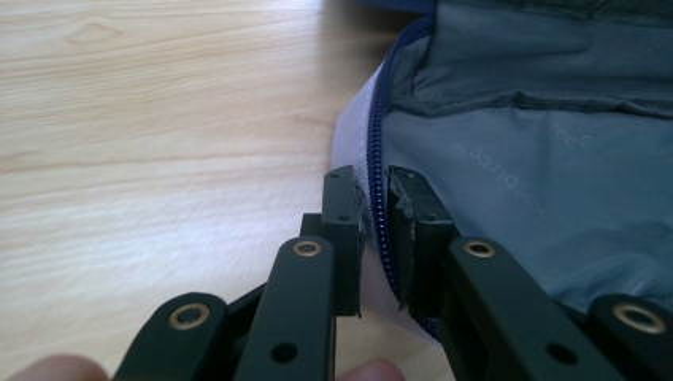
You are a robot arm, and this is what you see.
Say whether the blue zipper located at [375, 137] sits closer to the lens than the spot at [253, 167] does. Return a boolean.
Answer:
true
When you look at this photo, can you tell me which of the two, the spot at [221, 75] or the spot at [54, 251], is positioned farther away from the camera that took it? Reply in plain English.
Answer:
The spot at [221, 75], by depth.
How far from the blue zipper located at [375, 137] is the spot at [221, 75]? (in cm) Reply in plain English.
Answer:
It's about 9 cm.
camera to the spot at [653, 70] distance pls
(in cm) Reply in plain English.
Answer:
The camera is 17 cm from the spot at [653, 70].
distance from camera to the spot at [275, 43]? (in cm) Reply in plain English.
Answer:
16 cm from the camera.
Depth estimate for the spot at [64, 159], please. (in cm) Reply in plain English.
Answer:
Depth: 13 cm.
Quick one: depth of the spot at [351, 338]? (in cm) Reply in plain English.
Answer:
12 cm or so.
